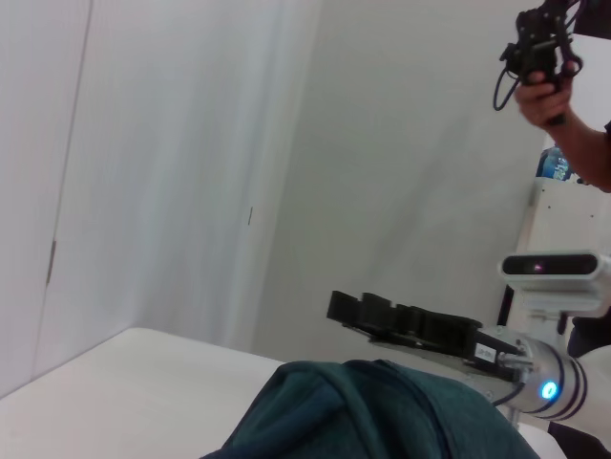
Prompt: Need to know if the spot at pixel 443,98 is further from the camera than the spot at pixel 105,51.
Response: yes

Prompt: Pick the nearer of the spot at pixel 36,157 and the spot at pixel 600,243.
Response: spot at pixel 36,157

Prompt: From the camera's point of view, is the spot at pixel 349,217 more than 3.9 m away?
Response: no

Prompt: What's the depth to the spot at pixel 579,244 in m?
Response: 1.60

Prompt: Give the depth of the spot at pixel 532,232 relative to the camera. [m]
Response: 1.62

